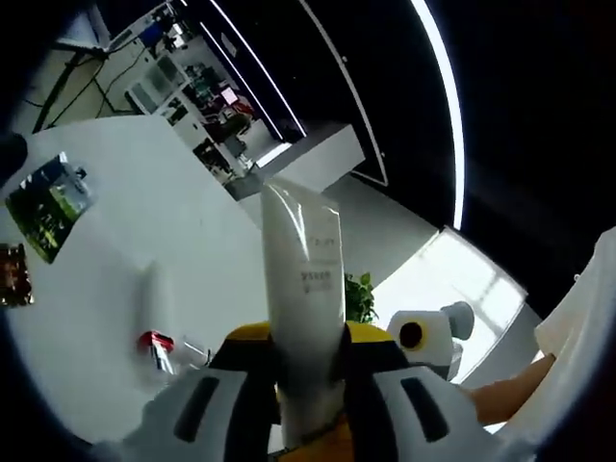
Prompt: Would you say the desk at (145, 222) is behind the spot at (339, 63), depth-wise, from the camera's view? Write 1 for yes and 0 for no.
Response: 0

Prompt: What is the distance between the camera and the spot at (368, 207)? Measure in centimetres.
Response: 347.3 cm

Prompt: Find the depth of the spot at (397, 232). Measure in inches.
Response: 114.6 in

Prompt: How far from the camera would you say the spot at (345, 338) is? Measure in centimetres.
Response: 8.9 cm

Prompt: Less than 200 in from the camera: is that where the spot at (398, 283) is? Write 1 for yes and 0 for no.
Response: 1

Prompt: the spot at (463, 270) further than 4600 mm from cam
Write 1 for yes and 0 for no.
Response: 0

